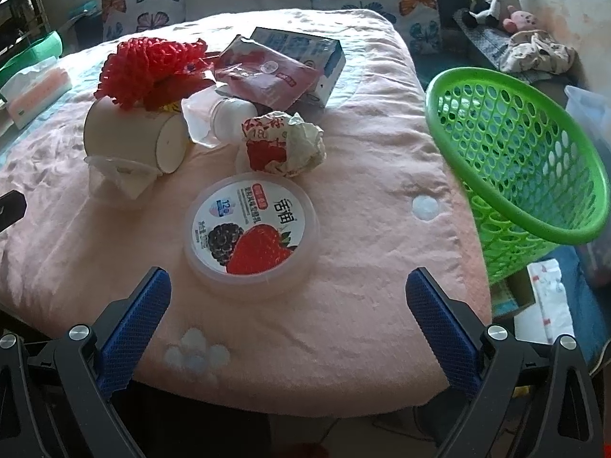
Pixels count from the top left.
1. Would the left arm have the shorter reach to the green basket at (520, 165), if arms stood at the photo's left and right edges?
no
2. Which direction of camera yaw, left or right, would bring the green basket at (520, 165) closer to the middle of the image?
right
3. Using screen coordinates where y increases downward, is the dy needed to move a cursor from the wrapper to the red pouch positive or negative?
negative
